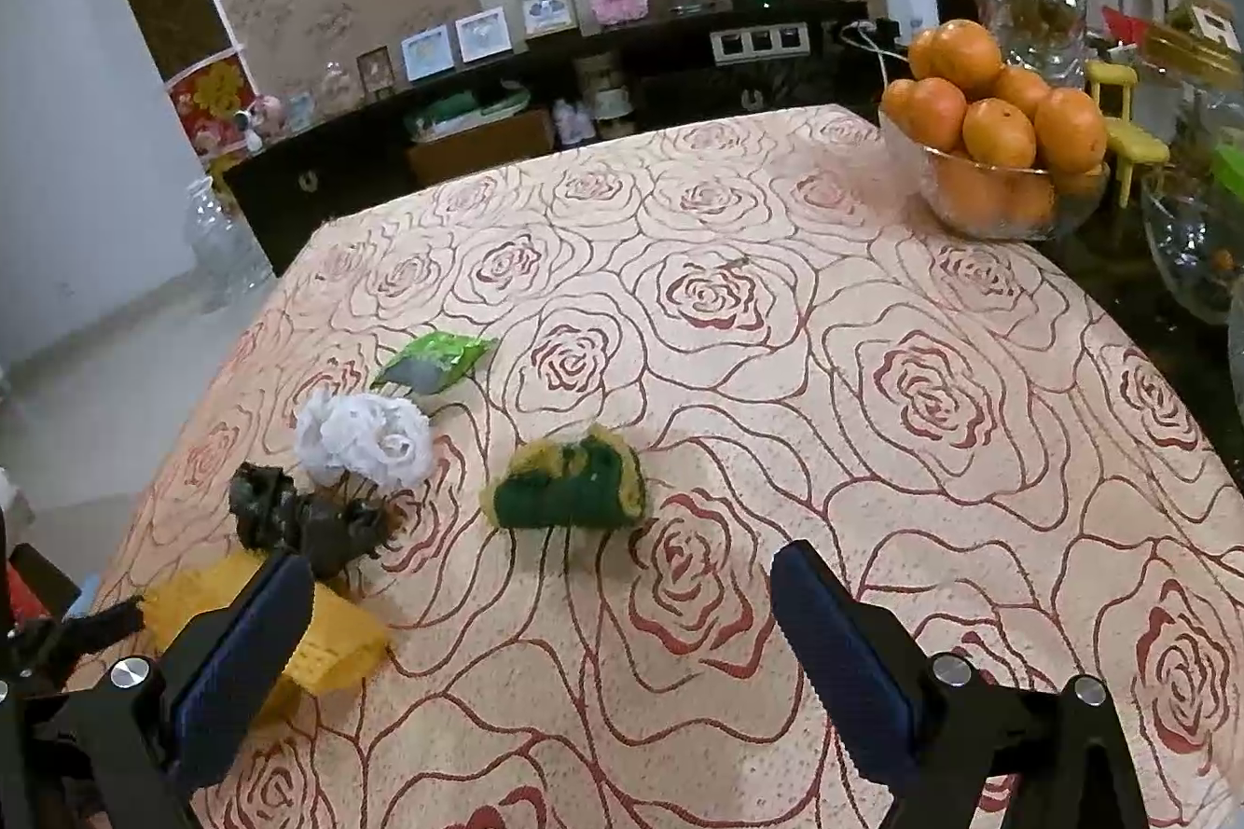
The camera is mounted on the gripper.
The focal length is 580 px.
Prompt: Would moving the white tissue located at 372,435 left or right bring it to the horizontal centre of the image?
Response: Right

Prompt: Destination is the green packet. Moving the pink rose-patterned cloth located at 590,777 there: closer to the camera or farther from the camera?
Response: Farther

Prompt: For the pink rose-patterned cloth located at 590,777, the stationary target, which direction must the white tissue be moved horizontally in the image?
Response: Right

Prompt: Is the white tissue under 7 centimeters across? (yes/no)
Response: Yes

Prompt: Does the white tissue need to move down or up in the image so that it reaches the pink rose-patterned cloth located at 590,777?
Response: Down

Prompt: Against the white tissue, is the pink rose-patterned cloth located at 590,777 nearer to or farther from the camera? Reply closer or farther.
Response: Closer

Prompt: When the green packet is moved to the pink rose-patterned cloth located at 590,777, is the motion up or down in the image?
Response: Down

